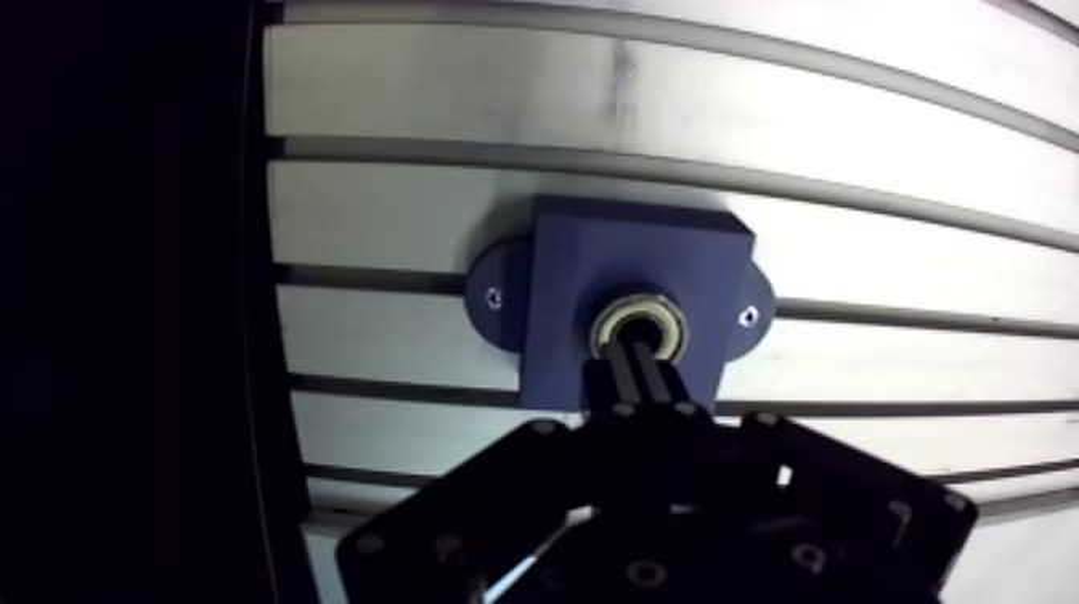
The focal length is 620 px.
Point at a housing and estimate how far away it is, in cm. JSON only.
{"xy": [643, 249], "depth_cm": 20.1}
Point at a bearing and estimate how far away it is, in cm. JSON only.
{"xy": [643, 309], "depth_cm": 20.1}
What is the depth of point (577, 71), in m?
0.197
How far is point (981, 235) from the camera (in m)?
0.219
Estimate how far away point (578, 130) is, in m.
0.206
